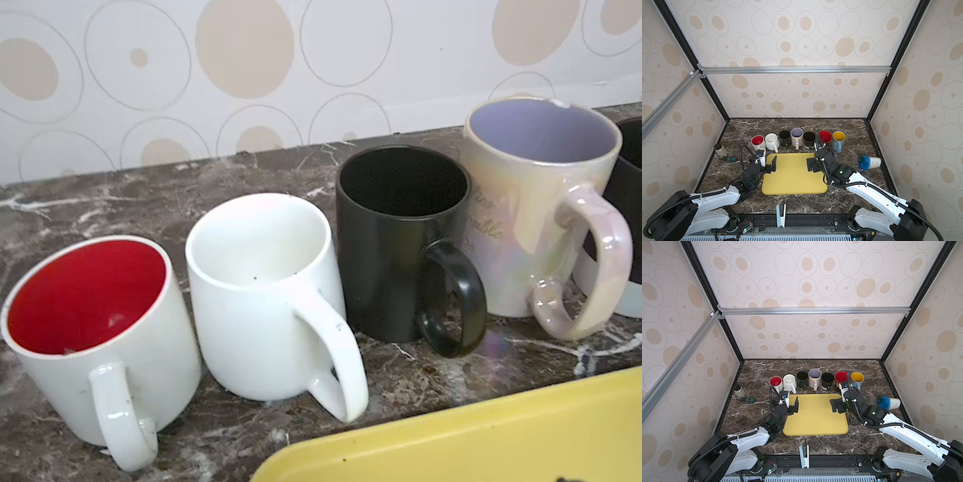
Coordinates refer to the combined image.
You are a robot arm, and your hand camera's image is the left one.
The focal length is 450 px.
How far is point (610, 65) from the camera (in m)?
0.568
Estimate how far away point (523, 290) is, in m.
0.288
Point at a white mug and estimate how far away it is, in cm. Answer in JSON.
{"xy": [267, 301], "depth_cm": 22.4}
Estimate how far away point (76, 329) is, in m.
0.269
